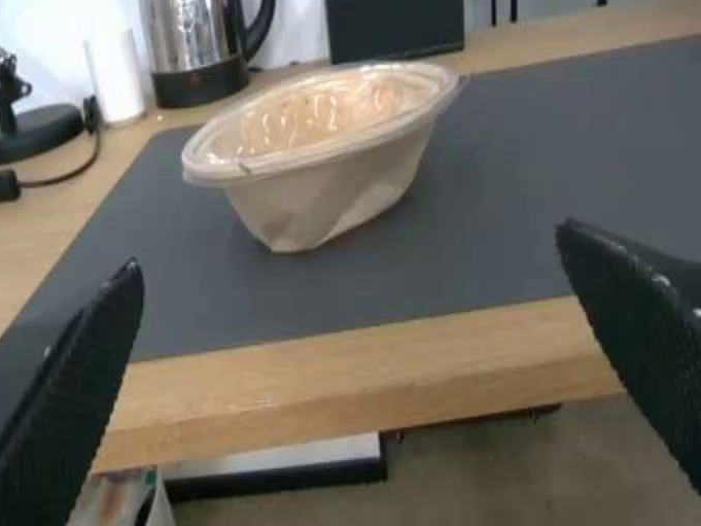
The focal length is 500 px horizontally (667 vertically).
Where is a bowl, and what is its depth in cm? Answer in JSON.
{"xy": [314, 154], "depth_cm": 29.0}
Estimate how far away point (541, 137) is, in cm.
43.8
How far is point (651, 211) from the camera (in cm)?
31.6
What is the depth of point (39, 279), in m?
0.390
